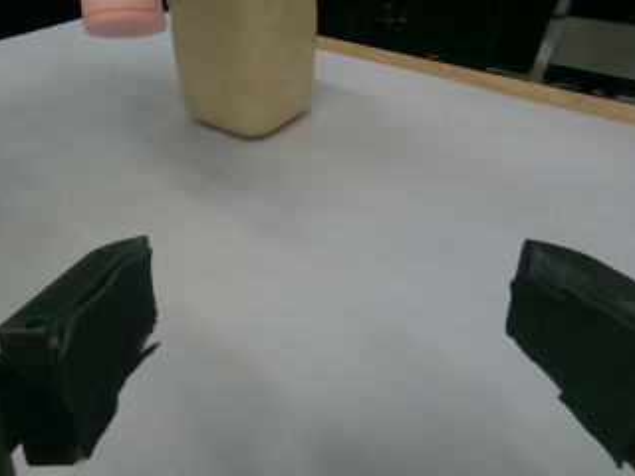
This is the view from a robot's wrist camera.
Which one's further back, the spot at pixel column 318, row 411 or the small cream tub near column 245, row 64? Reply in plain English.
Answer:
My answer is the small cream tub near column 245, row 64.
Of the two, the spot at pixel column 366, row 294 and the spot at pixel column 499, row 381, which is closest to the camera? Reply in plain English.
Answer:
The spot at pixel column 499, row 381.
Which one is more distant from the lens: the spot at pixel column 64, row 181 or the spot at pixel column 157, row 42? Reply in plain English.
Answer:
Probably the spot at pixel column 157, row 42.
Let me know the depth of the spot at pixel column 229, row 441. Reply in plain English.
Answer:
I'd estimate 154 millimeters.
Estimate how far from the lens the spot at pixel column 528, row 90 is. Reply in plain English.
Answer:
Approximately 449 millimeters.
